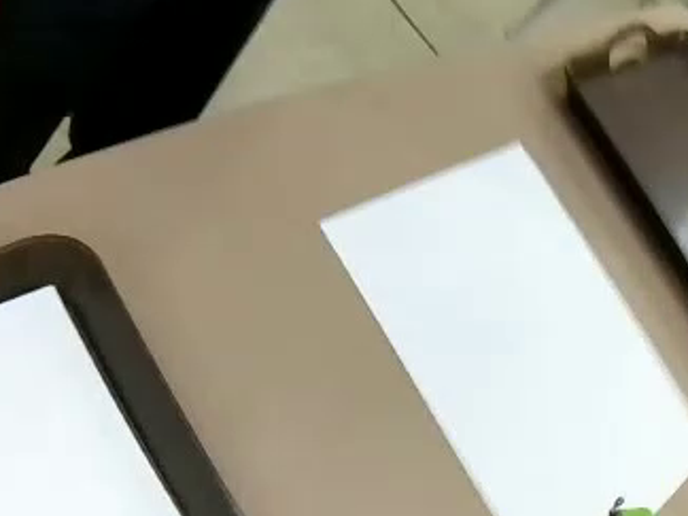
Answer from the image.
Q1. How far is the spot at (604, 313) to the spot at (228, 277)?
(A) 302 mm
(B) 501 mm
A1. (A)

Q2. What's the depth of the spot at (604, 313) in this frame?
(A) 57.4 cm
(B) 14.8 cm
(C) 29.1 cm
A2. (A)

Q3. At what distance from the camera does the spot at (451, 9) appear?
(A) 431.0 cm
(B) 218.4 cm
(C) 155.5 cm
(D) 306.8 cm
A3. (B)

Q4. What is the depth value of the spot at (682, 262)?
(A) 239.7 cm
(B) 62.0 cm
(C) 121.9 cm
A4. (B)

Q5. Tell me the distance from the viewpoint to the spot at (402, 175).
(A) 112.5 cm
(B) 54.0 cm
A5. (B)

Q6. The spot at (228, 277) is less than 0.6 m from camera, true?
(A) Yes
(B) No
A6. (A)

